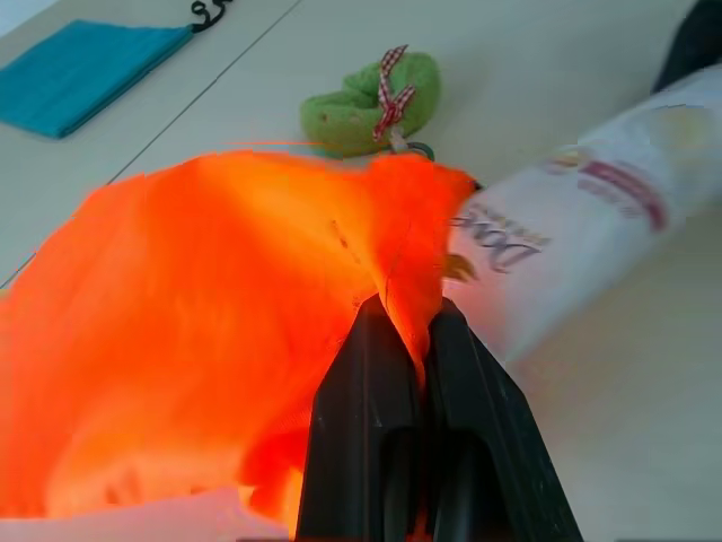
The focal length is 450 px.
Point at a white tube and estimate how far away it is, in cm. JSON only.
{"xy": [539, 242], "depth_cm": 12.7}
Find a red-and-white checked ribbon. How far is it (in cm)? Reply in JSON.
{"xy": [392, 106], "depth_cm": 21.1}
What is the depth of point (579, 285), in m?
0.127
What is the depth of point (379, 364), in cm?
6.8
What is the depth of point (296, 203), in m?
0.122
